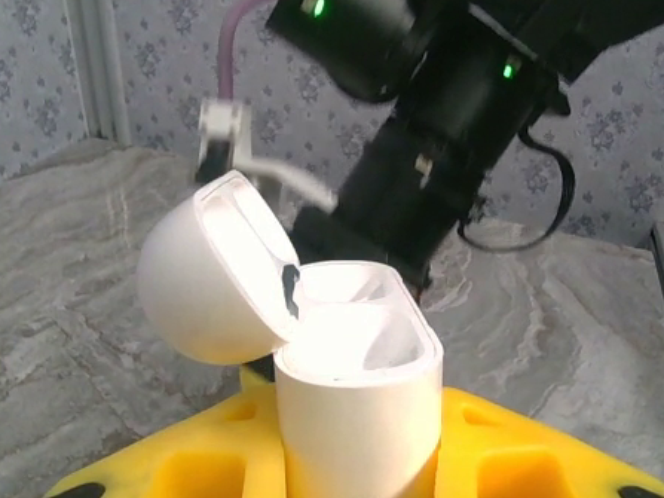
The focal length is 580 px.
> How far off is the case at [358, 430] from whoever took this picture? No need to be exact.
Roughly 7 centimeters
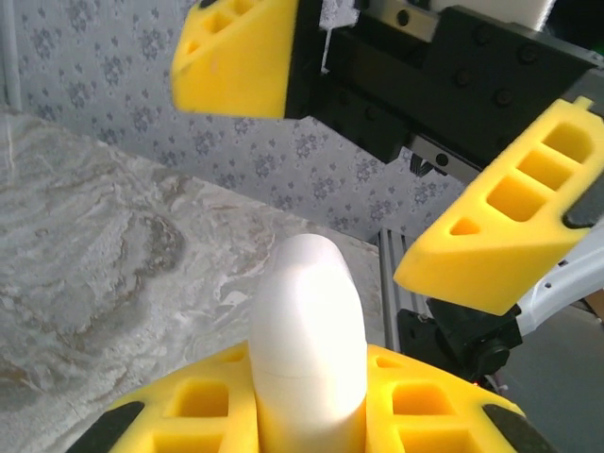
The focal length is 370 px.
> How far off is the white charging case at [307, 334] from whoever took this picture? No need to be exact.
Roughly 6 centimeters
